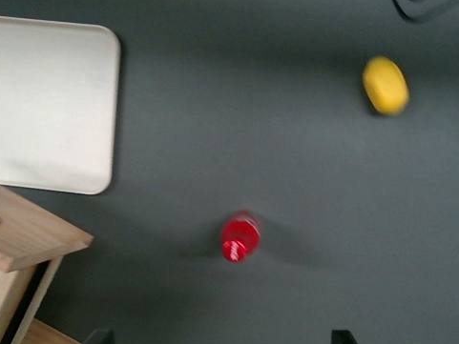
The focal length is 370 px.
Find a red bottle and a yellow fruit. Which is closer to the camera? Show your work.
Red bottle: at (240, 234), depth ≈ 45.8 cm
Yellow fruit: at (385, 82), depth ≈ 52.3 cm
Compare the depths: 45.8 < 52.3
Closer to the camera: red bottle
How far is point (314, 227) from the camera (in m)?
0.607
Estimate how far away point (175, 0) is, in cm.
57.2
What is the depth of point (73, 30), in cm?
58.5
